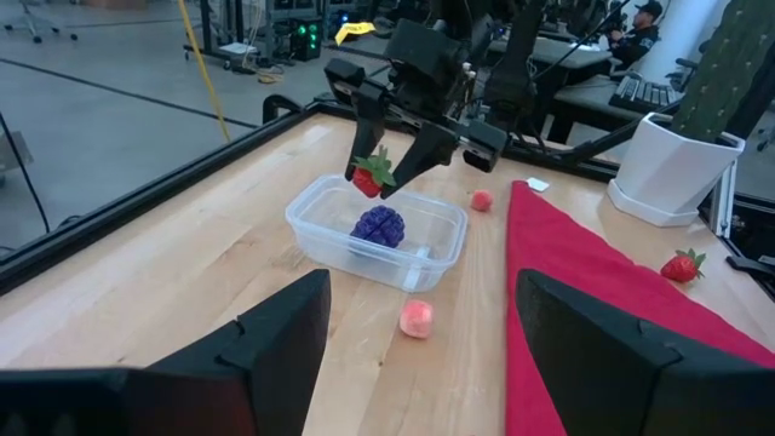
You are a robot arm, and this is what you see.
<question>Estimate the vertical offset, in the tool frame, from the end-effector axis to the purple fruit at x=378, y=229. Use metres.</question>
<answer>You'd move 0.088 metres down.</answer>
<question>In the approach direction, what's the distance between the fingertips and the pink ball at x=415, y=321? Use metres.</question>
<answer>0.181 metres in the pointing direction.</answer>
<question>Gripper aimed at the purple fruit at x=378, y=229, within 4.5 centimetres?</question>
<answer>no</answer>
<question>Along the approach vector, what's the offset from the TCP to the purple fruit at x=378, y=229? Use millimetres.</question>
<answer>About 275 millimetres, forward only.</answer>
